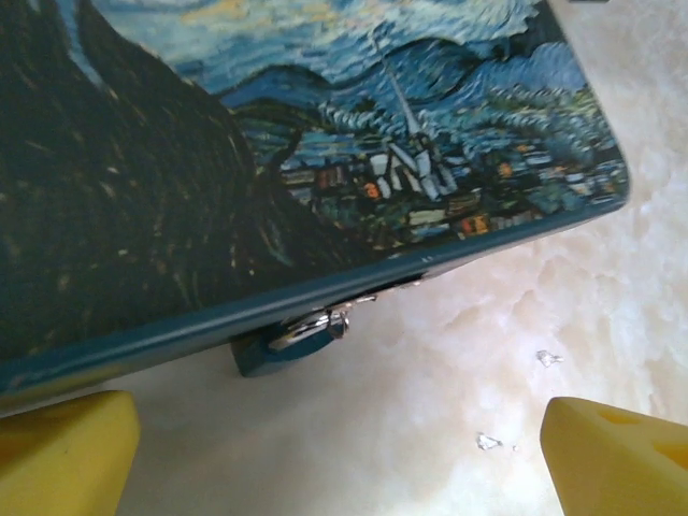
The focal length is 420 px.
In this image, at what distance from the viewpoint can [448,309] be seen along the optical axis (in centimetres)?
16.9

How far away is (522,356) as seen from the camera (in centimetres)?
17.9

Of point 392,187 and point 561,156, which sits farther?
point 561,156

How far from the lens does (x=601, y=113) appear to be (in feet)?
0.370

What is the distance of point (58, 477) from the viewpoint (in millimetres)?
69

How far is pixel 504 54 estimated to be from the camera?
0.335ft

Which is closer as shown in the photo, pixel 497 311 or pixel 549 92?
pixel 549 92

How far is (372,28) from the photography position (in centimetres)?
8.4

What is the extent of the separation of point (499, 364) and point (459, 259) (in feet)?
0.368

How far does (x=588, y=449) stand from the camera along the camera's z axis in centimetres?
7.9

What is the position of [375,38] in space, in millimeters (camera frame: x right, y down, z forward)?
(8, -44, 84)

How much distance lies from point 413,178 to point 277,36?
3.5cm

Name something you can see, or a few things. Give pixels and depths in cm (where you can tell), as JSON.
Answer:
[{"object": "table", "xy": [462, 366], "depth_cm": 16.3}, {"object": "padlock", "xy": [323, 161]}]

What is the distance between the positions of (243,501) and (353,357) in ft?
0.176

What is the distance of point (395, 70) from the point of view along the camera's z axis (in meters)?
0.084

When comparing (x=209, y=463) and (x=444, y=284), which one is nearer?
(x=209, y=463)

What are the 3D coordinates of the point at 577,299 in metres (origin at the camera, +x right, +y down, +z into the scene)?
(0.119, 0.019, 0.207)
